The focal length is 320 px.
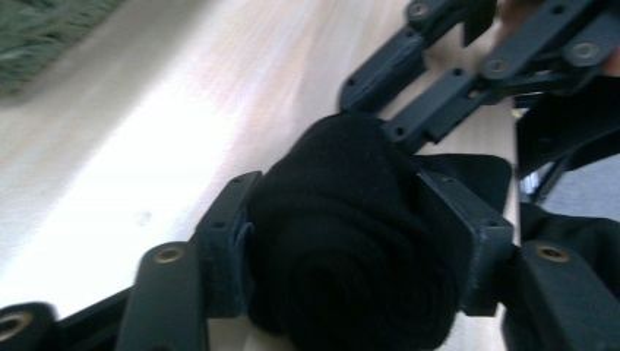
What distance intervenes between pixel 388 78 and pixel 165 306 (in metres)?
0.107

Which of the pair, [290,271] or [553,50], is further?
[553,50]

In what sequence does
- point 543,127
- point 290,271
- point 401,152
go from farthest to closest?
point 543,127 → point 401,152 → point 290,271

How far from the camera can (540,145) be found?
34.2cm

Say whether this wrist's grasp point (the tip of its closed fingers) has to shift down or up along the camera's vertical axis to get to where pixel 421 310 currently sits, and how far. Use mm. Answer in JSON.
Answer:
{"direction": "down", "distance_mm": 25}

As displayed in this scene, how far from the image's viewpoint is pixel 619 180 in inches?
48.71

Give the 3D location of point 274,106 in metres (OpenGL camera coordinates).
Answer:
(-0.014, 0.028, -0.130)

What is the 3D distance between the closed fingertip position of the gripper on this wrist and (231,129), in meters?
0.046

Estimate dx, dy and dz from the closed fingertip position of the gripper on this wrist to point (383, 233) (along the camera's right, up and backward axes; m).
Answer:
(0.007, -0.007, 0.039)

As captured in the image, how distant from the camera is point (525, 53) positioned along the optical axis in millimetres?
100

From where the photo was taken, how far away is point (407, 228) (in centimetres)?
7.4

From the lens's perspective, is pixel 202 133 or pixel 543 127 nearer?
pixel 202 133

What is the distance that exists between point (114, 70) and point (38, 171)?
4.2 centimetres

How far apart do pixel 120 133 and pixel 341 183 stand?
76 millimetres

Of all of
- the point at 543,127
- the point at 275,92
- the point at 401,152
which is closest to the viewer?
the point at 401,152

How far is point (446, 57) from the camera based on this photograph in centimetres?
19.2

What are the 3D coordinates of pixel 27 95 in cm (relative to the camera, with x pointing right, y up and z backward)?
(-8.7, 2.4, -9.7)

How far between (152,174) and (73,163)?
0.022 m

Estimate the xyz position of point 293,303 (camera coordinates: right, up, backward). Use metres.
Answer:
(-0.004, -0.030, -0.074)

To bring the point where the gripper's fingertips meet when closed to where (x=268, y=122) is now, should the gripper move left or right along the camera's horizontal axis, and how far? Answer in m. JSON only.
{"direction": "left", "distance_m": 0.027}

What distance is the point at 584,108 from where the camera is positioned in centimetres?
29.4

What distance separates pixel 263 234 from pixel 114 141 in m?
0.062

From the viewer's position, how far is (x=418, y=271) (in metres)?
0.074

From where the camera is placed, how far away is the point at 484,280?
6.8 cm

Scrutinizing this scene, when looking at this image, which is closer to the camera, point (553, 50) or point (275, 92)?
point (553, 50)

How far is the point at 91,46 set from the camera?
4.39 inches
